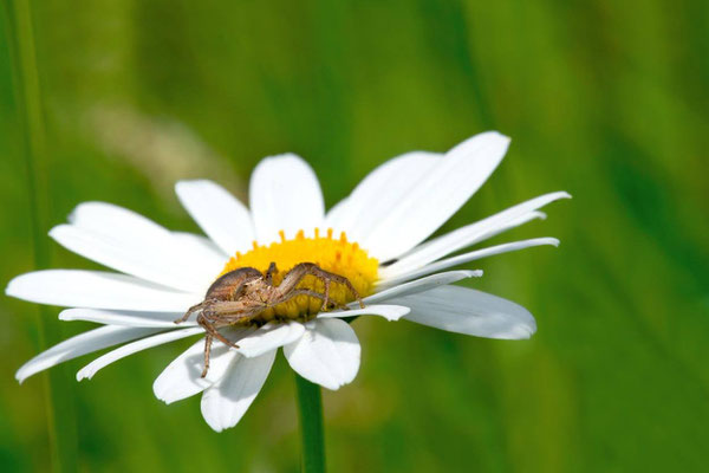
Tip to tip, the daisy flower measures about five centimetres.
The camera sees the brown spider at a depth of ten centimetres.
